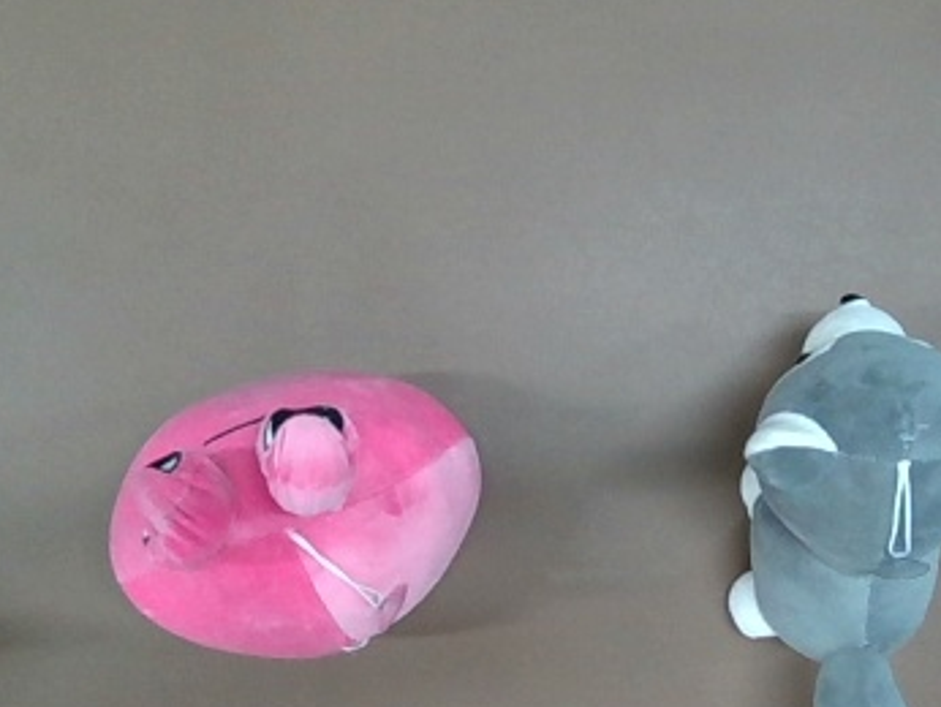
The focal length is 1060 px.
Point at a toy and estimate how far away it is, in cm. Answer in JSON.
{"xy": [295, 509], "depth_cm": 44.0}
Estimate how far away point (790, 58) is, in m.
0.608
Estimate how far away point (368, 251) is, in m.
0.614
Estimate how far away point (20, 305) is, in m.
0.613
